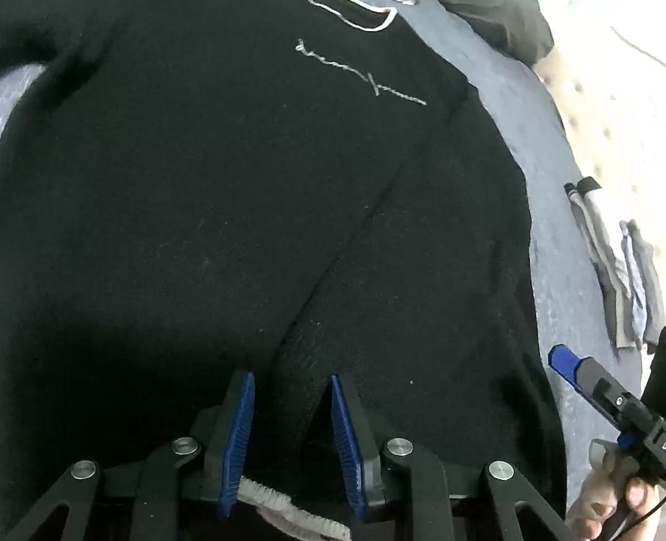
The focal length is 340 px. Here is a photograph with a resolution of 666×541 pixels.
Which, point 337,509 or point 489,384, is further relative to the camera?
point 489,384

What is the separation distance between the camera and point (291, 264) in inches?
5.94

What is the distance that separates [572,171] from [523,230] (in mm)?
721

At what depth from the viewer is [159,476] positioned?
0.194ft

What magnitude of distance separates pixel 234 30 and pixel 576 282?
22.92 inches

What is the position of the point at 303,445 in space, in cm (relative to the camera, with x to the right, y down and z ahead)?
(-1.1, 7.0, 12.4)

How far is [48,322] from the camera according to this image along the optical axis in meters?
0.086

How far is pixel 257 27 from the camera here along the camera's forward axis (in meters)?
0.196

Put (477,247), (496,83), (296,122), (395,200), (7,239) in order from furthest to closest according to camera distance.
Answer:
(496,83), (477,247), (395,200), (296,122), (7,239)

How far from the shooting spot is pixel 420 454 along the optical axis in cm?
7.6

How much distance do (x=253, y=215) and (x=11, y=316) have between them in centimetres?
10.8

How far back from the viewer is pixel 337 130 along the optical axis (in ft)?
0.656

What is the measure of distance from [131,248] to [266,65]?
147 millimetres

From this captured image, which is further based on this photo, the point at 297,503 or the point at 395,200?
the point at 395,200

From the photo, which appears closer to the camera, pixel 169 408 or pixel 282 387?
pixel 169 408

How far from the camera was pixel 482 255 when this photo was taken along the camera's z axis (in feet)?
0.783

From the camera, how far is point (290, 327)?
0.141m

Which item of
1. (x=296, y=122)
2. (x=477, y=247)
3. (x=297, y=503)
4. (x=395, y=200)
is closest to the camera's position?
(x=297, y=503)

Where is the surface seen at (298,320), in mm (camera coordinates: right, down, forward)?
(-15, 21, 144)

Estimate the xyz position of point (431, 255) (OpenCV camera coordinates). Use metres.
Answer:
(0.061, -0.009, 0.205)

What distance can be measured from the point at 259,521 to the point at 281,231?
4.91 inches

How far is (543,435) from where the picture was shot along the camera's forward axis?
22.3cm

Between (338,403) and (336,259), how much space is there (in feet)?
0.264
